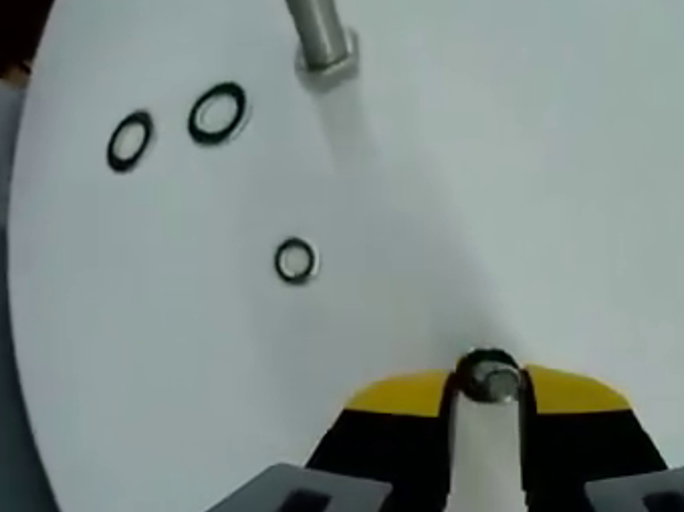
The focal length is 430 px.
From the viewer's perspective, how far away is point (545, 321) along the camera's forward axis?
0.464ft

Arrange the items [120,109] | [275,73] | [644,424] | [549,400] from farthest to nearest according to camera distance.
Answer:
[120,109] > [275,73] > [644,424] > [549,400]

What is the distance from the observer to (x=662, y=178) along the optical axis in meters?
0.140

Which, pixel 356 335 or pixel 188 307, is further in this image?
pixel 188 307

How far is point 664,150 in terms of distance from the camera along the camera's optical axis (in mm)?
142

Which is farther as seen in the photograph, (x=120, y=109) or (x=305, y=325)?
(x=120, y=109)

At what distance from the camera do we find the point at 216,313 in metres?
0.174

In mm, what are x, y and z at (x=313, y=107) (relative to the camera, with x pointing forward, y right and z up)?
(187, -15, 66)

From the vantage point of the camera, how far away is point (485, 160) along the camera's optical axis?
16.2 centimetres

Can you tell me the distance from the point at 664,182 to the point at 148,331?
23.6 centimetres

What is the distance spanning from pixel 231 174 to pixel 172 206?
34 millimetres

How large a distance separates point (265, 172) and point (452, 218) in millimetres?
84

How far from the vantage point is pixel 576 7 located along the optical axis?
0.558ft

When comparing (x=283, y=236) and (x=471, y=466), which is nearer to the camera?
(x=471, y=466)

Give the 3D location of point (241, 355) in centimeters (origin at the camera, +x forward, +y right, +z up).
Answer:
(16.7, -4.2, -4.0)

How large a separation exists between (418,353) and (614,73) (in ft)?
0.510

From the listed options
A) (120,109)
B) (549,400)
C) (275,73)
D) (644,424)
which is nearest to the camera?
(549,400)

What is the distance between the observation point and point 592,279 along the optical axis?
140 millimetres

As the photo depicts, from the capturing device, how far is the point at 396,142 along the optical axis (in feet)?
0.568

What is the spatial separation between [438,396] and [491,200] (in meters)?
0.091

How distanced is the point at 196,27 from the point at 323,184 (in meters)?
0.144

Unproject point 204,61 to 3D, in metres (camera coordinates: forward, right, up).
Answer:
(0.214, -0.083, 0.101)

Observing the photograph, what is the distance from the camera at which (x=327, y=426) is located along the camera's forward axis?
0.153 m
